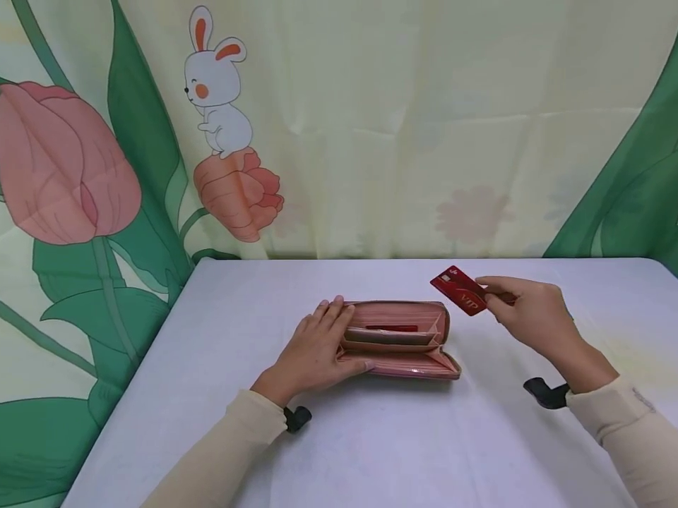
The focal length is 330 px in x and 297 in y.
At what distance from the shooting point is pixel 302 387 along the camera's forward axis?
16.97 inches

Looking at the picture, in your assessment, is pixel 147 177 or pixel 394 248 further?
pixel 394 248

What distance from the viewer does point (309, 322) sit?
21.07 inches

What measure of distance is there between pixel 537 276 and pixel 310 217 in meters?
0.50

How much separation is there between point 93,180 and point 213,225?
284 mm

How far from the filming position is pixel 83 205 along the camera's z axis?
52.1 cm

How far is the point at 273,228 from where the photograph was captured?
0.78m

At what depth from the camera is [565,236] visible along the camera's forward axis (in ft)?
2.38

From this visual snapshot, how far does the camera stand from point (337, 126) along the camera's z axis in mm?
573

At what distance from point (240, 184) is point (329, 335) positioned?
0.40 metres

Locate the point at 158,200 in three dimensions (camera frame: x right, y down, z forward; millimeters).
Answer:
(-384, -125, 672)

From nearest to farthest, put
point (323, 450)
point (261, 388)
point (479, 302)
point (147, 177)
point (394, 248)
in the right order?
point (261, 388) → point (323, 450) → point (479, 302) → point (147, 177) → point (394, 248)

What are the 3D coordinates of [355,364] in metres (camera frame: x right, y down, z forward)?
(0.022, 0.174, 0.472)

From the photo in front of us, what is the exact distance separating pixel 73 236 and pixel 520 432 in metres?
0.74

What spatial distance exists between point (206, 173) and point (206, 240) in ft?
0.78

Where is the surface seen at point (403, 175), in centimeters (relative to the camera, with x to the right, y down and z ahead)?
(12.4, -16.8, 65.0)

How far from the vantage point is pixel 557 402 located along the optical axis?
0.42 metres

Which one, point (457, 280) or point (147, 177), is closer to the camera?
point (457, 280)

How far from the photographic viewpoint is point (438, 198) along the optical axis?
0.69m

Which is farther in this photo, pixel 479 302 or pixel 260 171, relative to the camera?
pixel 260 171

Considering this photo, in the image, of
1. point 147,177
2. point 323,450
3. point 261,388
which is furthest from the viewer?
point 147,177

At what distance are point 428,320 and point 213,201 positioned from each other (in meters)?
0.50

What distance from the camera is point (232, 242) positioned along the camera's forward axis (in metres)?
0.79
